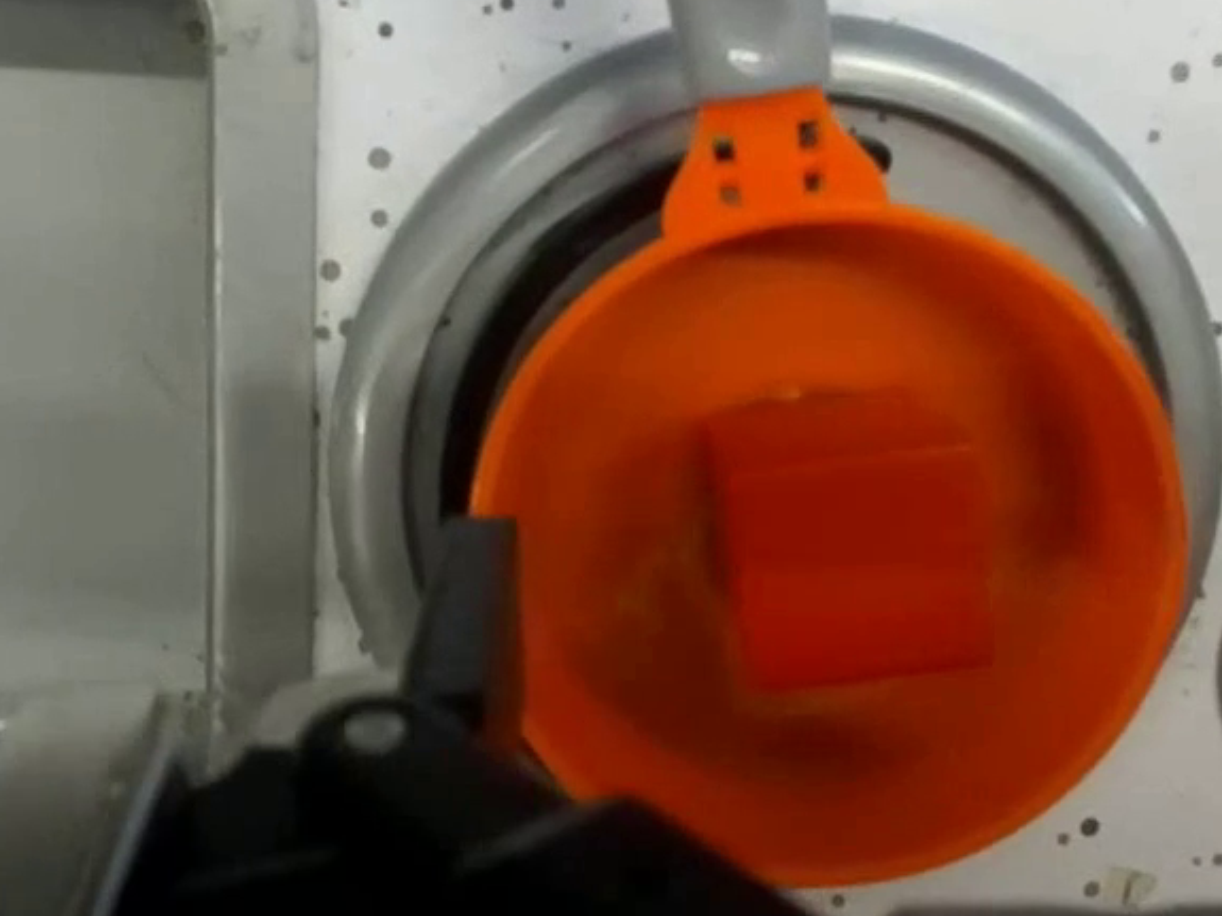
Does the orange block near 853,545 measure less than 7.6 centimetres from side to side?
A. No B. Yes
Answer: B
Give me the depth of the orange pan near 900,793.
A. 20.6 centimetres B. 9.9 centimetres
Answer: A
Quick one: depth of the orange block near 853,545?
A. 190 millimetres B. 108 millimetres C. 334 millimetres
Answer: A
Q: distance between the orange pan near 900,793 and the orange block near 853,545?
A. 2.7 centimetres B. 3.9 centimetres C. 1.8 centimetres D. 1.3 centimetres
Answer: B
